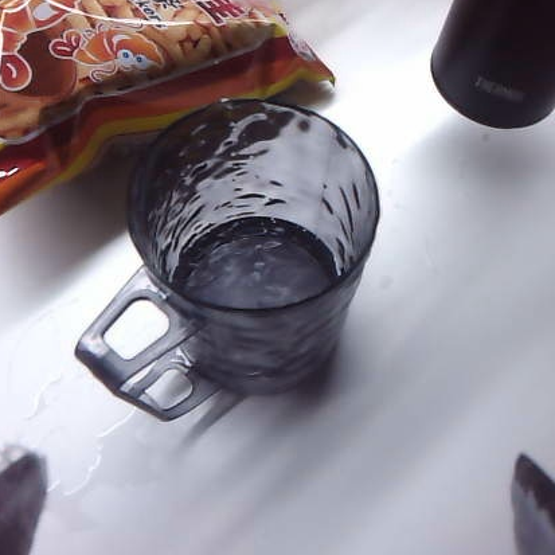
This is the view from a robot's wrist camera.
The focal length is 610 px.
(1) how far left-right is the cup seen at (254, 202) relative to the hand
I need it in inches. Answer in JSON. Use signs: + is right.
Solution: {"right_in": -0.9}
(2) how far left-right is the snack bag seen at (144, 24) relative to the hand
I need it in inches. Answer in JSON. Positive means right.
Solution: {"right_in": -2.8}
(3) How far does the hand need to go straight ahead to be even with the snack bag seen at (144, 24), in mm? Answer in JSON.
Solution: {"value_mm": 207}
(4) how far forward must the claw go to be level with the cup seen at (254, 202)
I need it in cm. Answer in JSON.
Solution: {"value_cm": 15.6}
